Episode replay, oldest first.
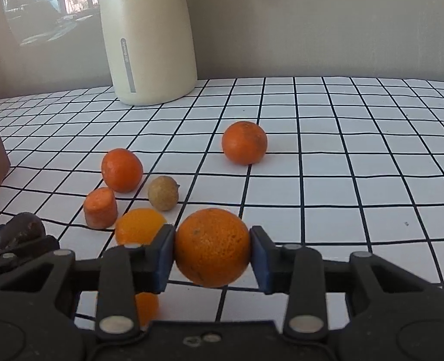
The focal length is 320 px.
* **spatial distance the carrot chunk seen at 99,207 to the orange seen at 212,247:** 141 mm
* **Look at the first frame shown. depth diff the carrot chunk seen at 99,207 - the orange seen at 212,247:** 110 mm
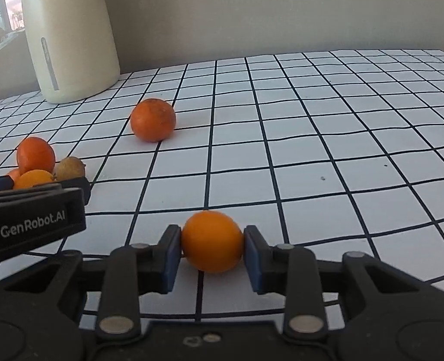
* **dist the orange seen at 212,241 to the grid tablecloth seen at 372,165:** 147 mm
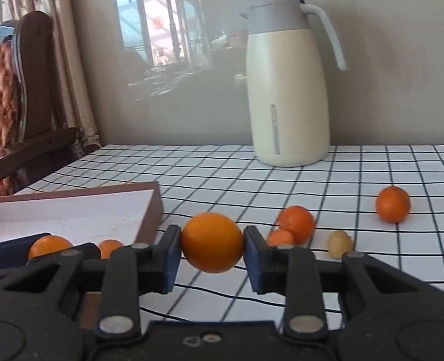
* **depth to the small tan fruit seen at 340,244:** 278 mm
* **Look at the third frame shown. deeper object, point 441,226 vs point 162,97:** point 162,97
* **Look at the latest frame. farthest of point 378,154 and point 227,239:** point 378,154
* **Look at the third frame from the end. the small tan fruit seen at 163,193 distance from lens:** 242 mm
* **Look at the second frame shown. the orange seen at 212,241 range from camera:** 133 mm
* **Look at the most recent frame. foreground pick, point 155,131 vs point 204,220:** point 204,220
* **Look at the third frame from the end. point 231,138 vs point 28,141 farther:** point 28,141
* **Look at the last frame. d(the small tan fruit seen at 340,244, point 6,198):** 471 mm
